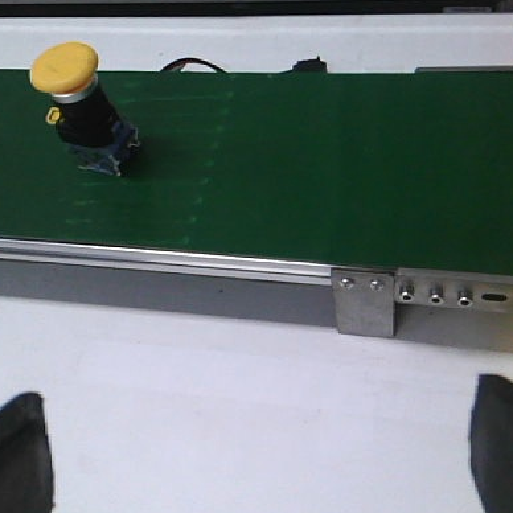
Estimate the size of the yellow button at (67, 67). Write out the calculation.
Physical size: about 3.5 cm
Edges: (32, 67), (95, 67)
Size in the image = 95 - 32 = 63 px
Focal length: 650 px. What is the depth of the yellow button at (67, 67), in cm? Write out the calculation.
Depth = focal length * physical size / size in the image = 650 * 3.5 / 63 = 36.1 cm
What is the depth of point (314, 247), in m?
0.347
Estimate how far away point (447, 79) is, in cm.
40.1
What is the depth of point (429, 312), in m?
0.394
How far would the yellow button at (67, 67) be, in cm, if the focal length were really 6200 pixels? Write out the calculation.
Depth = focal length * physical size / size in the image = 6200 * 3.5 / 63 = 344.4 cm
